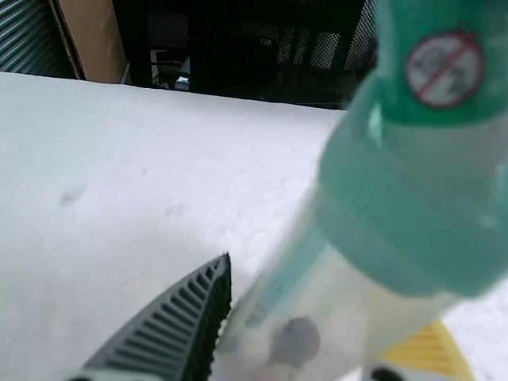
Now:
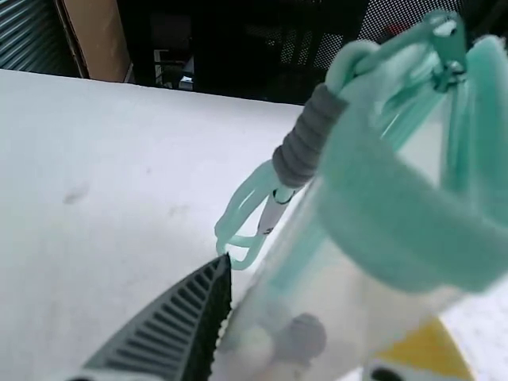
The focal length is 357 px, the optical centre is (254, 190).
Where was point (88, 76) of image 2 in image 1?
[84, 77]
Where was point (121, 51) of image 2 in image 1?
[117, 51]
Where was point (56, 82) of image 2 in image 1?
[52, 83]
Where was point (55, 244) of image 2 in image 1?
[52, 246]
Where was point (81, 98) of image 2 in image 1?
[77, 99]
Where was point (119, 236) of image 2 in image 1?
[116, 238]
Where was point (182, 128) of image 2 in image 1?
[178, 129]
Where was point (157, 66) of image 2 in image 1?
[154, 66]
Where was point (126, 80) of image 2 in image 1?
[122, 81]
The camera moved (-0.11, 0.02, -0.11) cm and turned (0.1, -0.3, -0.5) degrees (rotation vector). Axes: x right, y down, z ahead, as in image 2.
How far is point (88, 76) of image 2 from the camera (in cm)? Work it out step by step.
Same point in image 1: (84, 77)
Lens distortion: small
Without the rotation = (84, 77) rotated by (-0.1, 0.3, 0.5) degrees = (87, 76)
Shift in x = 87 - 88 = -1 px, too small to triangulate
Depth by eye ≈ 95.1 cm
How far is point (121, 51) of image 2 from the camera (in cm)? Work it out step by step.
Same point in image 1: (117, 51)
Lens distortion: small
Without the rotation = (117, 51) rotated by (-0.1, 0.3, 0.5) degrees = (120, 51)
Shift in x = 120 - 121 = -1 px, too small to triangulate
Depth by eye ≈ 121.6 cm
